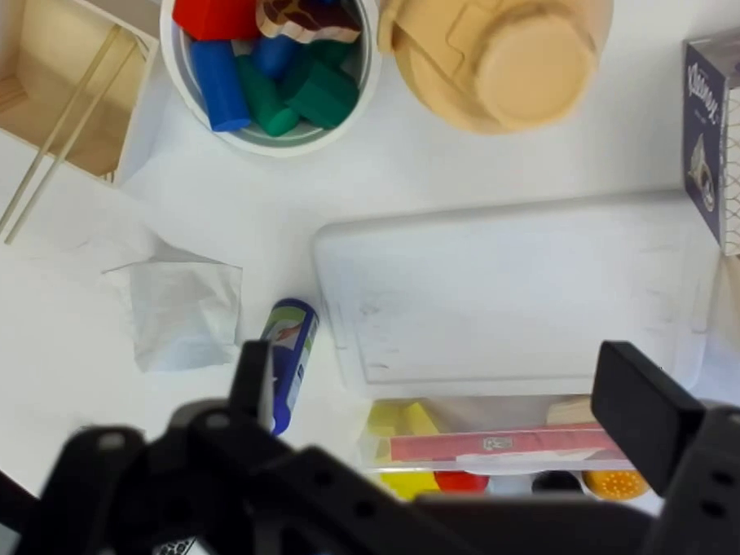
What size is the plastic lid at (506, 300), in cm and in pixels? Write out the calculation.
Real span ≈ 32.5 cm
Endpoints: (330, 313), (713, 285)
Apparent span = sqrt((713 - 330)^2 + (313 - 285)^2) = 384 px
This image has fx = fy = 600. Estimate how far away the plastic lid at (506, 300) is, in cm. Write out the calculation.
Depth = focal length * real span / apparent span = 600 * 32.5 / 384 = 50.8 cm
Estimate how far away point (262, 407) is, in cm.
13.2
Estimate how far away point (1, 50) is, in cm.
47.3
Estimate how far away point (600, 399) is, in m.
0.156
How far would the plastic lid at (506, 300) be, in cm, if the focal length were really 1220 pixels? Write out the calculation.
Depth = focal length * real span / apparent span = 1220 * 32.5 / 384 = 103.3 cm
